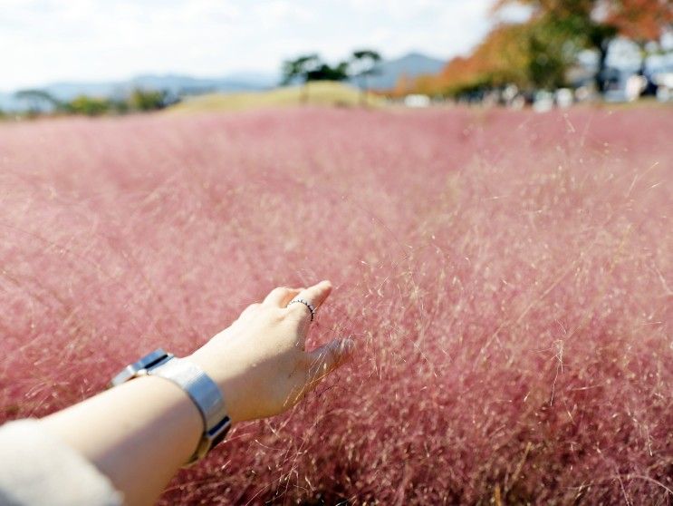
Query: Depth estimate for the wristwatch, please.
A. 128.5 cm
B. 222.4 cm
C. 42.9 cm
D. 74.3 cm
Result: C
